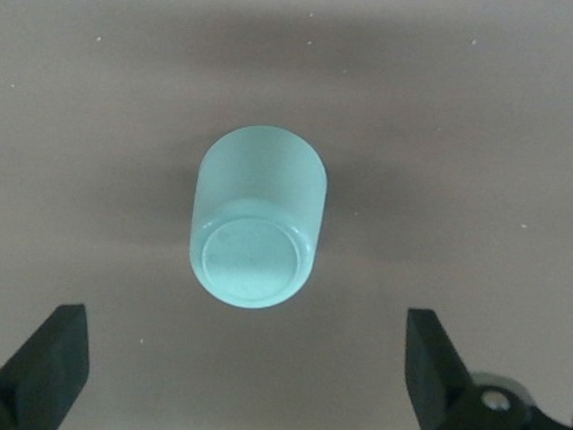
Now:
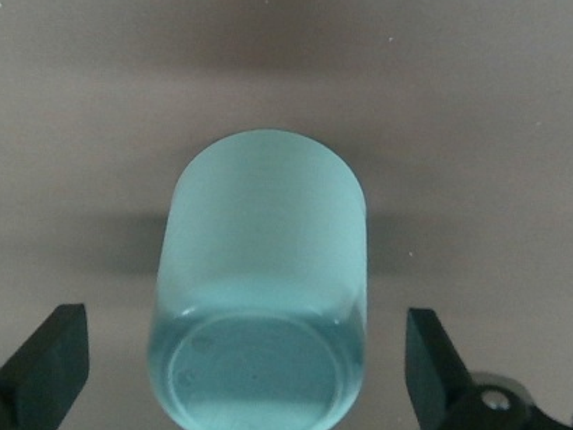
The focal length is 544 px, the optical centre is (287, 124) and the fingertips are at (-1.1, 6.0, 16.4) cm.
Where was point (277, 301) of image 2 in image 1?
[268, 214]
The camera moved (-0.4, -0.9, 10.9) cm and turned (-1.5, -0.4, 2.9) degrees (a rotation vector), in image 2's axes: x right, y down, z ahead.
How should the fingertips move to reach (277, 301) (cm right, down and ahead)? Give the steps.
Same point in image 1: (268, 214)
Lens distortion: small
With the camera's turn undone = (268, 214) rotated by (1.5, 0.4, -2.9) degrees = (276, 200)
Disparity in y = 200 - 301 = -101 px
Pixels from centre = 200 - 124 = 76 px
Depth = (focal length * move down - pixels from centre * move ahead) / disparity = (544 * (-0.9) - 76 * 10.9) / (-101) = (-489.6 - 828.4) / (-101) = -1318 / (-101) = 13.0 cm
Right of the camera = (x - centre x) * depth / focal length = (277 - 287) * 13.0 / 544 = -0.2 cm
Down from the camera = (y - centre y) * depth / focal length = (301 - 124) * 13.0 / 544 = 4.2 cm
Offset = (right, down, depth) - fingertips = (-0.2, 4.2, 13.0) - (-1.1, 6.0, 16.4) = (0.9, -1.8, -3.4) cm
If I closed now, would that point be between the fingertips? no
